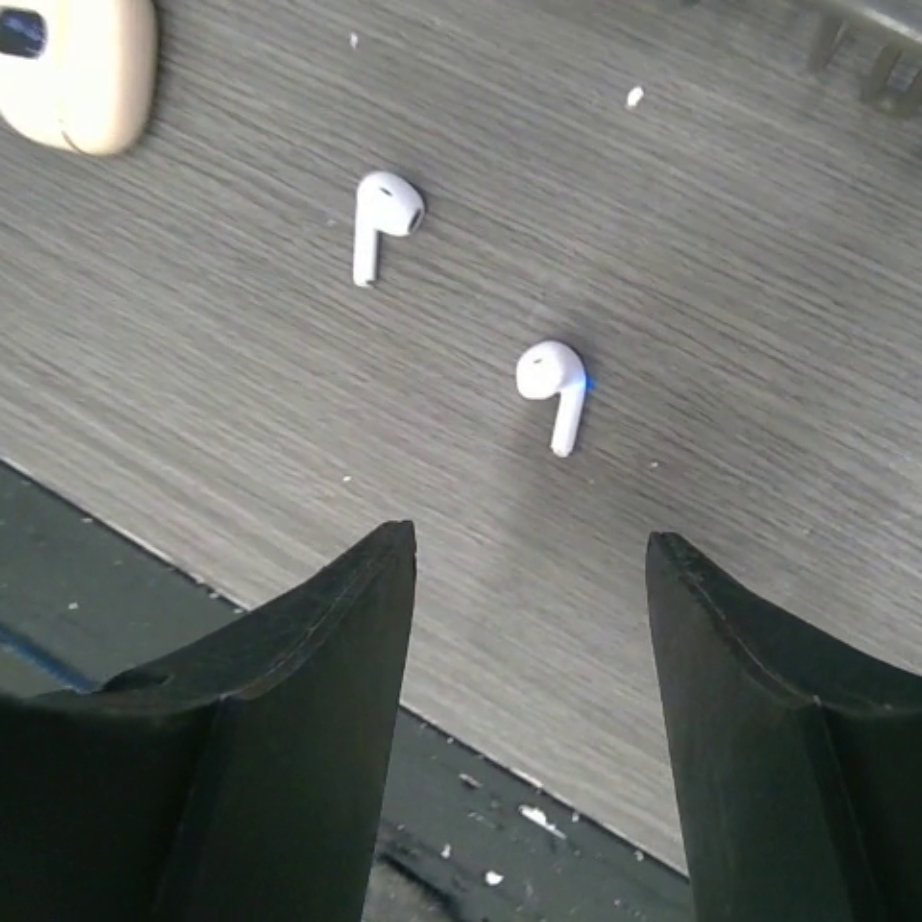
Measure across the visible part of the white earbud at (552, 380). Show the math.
Physical size ≈ 2.4 cm
Edge pixels: (534, 346), (577, 425)
Size in the image = √((577 − 534)² + (425 − 346)²) = 90 px
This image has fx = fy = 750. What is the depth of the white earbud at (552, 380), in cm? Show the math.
Depth = focal length × physical size ÷ size in the image = 750 × 2.4 ÷ 90 = 20.0 cm
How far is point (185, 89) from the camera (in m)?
0.219
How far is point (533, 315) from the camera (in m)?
0.208
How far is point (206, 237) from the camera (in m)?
0.225
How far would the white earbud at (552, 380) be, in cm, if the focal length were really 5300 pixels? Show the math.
Depth = focal length × physical size ÷ size in the image = 5300 × 2.4 ÷ 90 = 141.3 cm
